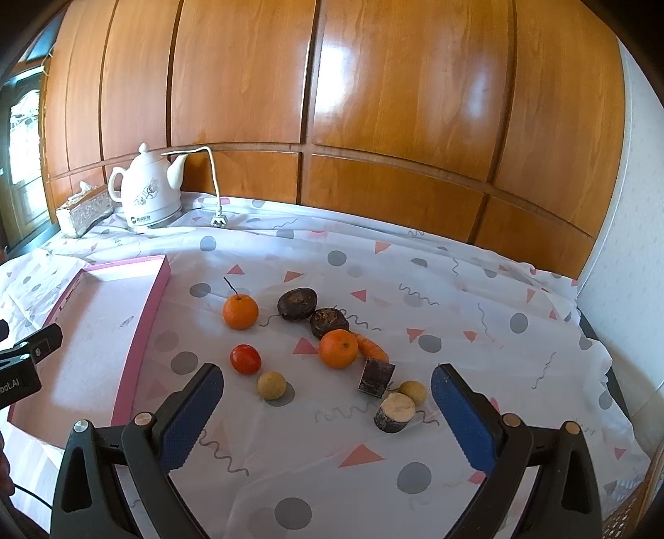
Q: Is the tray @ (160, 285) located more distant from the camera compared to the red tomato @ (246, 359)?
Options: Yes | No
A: Yes
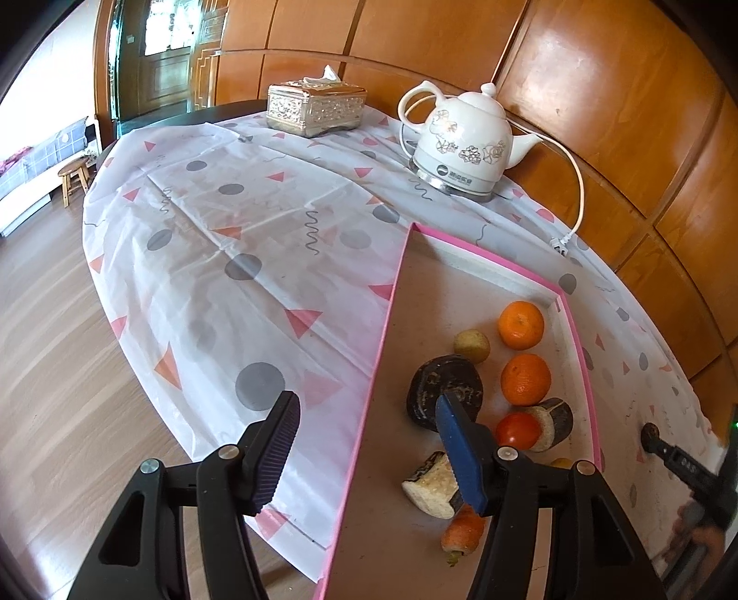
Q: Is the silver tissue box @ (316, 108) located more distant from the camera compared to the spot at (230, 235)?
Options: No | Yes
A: Yes
